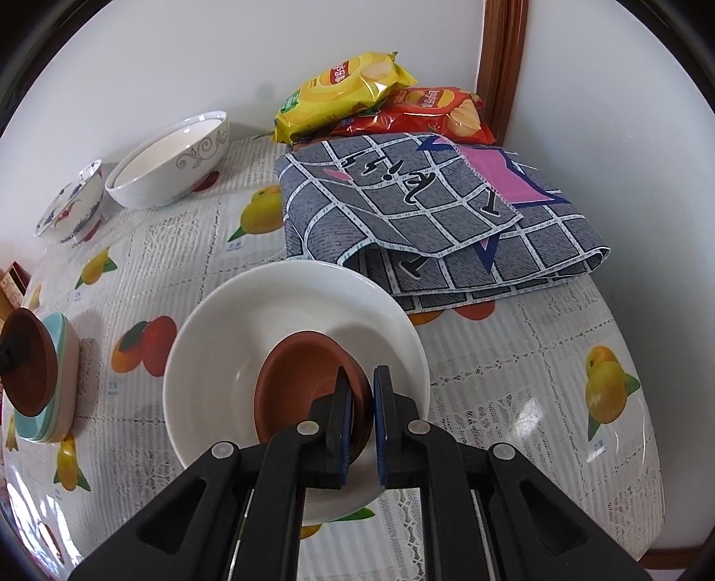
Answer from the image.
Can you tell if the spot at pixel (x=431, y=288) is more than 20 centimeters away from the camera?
no
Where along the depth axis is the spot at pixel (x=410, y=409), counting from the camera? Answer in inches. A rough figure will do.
4
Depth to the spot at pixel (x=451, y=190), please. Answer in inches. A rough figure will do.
9
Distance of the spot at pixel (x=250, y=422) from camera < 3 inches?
no
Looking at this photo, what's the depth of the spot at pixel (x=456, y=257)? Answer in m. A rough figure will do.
0.19
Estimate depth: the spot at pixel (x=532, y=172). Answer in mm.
219
